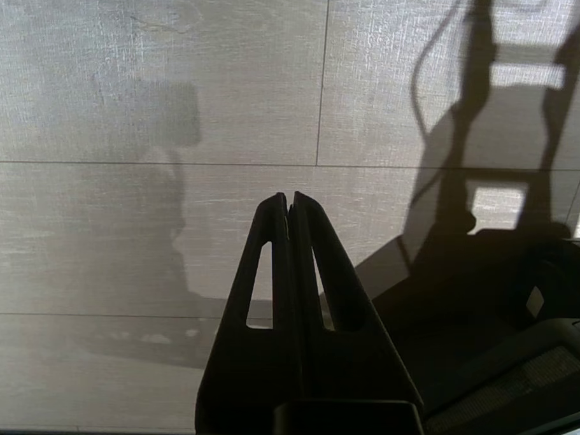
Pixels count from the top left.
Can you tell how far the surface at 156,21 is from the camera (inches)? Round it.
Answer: 14 inches.
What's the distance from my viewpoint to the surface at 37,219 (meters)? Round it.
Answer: 0.44 meters.
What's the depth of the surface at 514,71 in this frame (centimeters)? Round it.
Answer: 41 centimeters.
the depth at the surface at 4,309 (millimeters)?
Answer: 481 millimeters.
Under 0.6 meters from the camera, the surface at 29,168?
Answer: Yep.
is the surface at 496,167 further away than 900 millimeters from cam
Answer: Nope.
